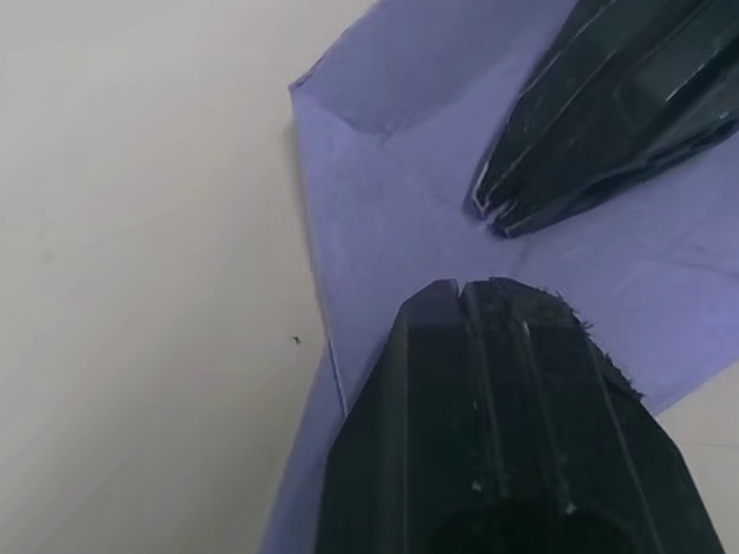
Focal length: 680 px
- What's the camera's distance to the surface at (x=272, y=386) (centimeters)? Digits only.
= 10
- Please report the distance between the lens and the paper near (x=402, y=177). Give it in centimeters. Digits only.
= 11
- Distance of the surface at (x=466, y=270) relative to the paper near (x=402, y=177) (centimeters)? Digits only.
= 2
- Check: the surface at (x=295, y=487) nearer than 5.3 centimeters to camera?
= no
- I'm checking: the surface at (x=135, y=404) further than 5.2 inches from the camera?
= no
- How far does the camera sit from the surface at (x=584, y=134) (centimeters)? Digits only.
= 10
